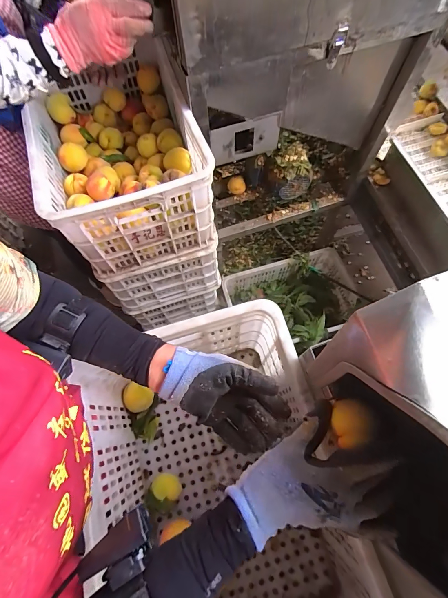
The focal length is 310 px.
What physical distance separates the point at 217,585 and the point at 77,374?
12.79 inches

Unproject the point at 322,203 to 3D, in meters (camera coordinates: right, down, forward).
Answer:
(0.396, -0.385, 1.242)

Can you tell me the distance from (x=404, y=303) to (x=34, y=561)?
1.048ft

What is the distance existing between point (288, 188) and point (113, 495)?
1072mm

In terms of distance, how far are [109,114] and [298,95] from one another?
526 millimetres

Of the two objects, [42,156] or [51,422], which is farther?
[42,156]

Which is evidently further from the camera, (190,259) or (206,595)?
(190,259)

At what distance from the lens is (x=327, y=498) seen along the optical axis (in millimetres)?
271

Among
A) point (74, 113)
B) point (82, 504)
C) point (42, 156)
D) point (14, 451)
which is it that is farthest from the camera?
point (74, 113)

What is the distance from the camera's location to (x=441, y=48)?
1.245 m

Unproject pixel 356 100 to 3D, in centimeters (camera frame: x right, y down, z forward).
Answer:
(36.1, -54.2, 84.0)

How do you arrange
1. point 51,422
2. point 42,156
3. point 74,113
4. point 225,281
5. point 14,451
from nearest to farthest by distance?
1. point 14,451
2. point 51,422
3. point 42,156
4. point 74,113
5. point 225,281

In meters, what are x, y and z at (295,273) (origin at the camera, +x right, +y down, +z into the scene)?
(0.348, -0.122, 1.496)

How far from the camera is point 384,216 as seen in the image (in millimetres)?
1234

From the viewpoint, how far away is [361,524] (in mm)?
289

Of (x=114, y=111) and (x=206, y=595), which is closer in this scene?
(x=206, y=595)

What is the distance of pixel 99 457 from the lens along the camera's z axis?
1.607 feet

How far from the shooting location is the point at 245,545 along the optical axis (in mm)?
278

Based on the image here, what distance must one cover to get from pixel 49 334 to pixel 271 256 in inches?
55.36

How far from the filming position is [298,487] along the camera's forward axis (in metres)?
0.278

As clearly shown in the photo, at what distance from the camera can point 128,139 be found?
0.879 m

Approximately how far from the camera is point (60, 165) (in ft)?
2.497

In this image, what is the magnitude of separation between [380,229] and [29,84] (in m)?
1.245
